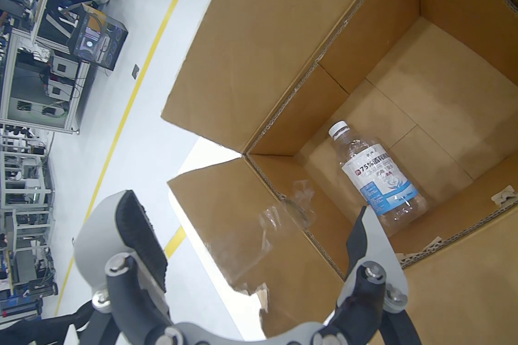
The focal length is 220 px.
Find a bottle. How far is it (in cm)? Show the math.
Position in the image: (381, 180)
Edges: (339, 121), (410, 222)
Apparent span = √((410 − 339)² + (222 − 121)²) = 123 px
Actual span ≈ 18.8 cm
Depth = focal length × actual span / apparent span = 220 × 18.8 / 123 = 33.6 cm
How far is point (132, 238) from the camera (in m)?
0.092
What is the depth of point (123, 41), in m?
2.179
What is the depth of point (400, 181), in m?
0.301
